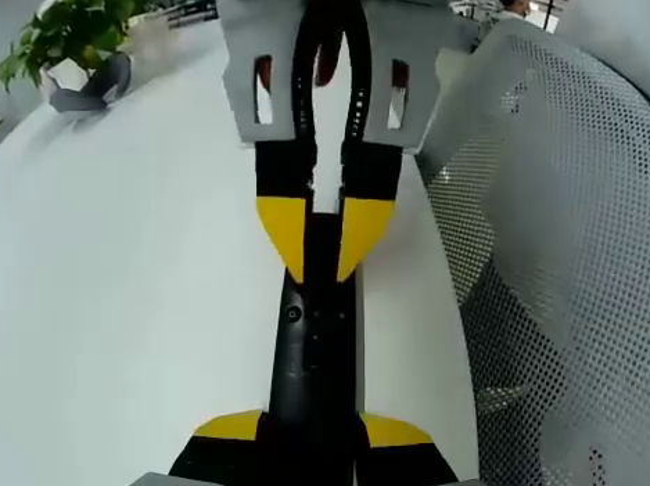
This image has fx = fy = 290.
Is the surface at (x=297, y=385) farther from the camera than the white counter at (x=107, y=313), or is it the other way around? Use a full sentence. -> Seen from the camera, of the surface at (x=297, y=385) and the white counter at (x=107, y=313) the further one is the white counter at (x=107, y=313).
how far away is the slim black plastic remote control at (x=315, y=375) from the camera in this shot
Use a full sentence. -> In camera coordinates, the slim black plastic remote control at (x=315, y=375) has a depth of 132mm.
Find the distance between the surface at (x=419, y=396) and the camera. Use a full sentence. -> The surface at (x=419, y=396) has a depth from the camera of 129mm.
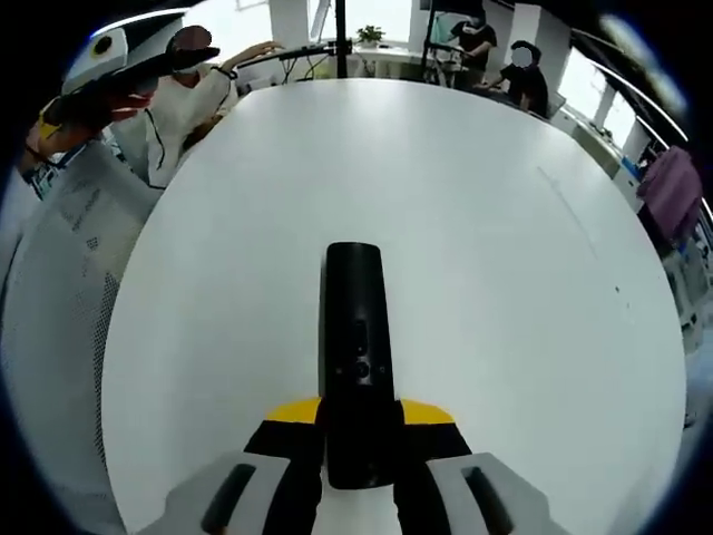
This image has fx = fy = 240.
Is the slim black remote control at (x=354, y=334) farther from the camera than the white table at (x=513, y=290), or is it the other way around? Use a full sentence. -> Seen from the camera, of the slim black remote control at (x=354, y=334) and the white table at (x=513, y=290) the further one is the white table.
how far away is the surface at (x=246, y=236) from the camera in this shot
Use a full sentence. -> In camera coordinates, the surface at (x=246, y=236) has a depth of 186mm.
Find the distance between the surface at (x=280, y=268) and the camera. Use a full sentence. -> The surface at (x=280, y=268) has a depth from the camera of 172mm.
